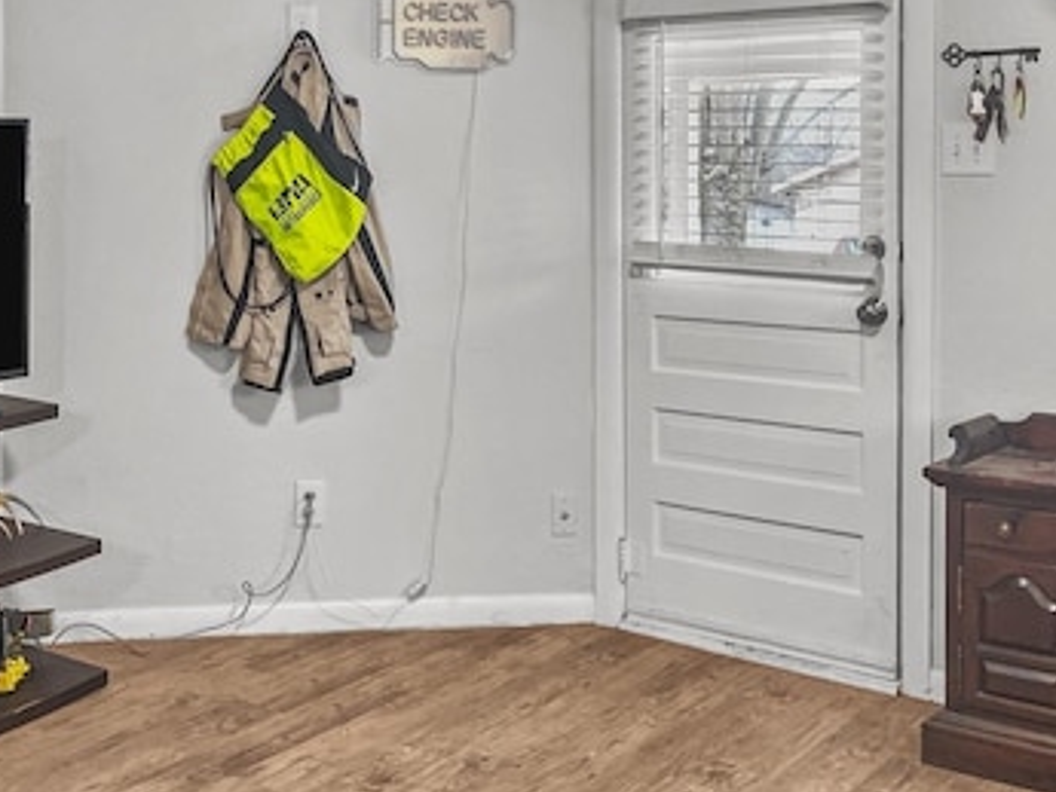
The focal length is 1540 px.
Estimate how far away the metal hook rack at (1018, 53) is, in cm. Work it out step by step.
Opposite edges: (940, 55), (1041, 55)
Physical size ≈ 24.7 cm
Size in the image = 1041 - 940 = 101 px
Depth = focal length · physical size / size in the image = 1540 · 24.7 / 101 = 376.6 cm
